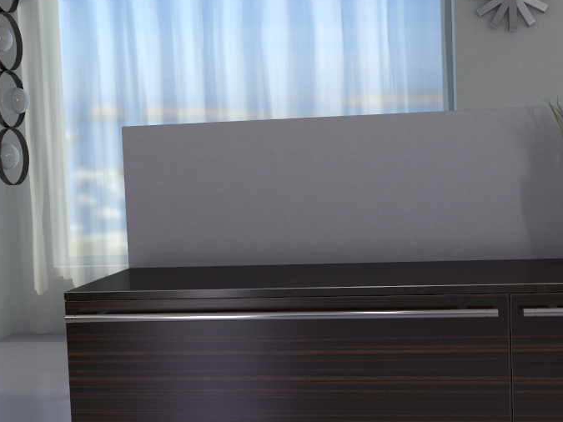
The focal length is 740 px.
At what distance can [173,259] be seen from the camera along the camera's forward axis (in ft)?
7.64

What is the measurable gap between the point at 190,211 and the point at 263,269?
0.32 meters

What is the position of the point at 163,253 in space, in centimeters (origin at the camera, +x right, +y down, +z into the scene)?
(-37, 14, 233)

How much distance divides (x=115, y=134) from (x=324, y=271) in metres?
3.61

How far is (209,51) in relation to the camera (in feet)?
17.3

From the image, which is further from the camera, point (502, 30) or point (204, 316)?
point (502, 30)

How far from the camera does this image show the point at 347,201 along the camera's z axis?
2241 mm

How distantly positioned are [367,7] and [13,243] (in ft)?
10.3

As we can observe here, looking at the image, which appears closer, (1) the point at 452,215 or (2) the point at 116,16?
(1) the point at 452,215

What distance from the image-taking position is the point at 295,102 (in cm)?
516

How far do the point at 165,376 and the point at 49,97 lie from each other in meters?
4.09

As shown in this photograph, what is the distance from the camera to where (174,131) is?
7.57 feet

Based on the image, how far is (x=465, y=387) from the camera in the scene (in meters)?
1.75

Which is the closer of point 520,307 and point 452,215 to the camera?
point 520,307

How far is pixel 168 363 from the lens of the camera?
73.1 inches

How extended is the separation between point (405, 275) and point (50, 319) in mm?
4200

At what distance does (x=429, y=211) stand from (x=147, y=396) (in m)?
0.97

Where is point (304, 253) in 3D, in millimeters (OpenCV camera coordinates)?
(72, 132, 2268)

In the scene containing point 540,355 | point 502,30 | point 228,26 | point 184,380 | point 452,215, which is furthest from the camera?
point 228,26

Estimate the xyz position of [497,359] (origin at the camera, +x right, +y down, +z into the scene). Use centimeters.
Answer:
(51, 35, 174)

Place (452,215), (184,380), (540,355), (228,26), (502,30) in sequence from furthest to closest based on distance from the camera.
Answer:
1. (228,26)
2. (502,30)
3. (452,215)
4. (184,380)
5. (540,355)

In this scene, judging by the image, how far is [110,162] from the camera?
17.8 ft

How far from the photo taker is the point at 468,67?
4941 millimetres
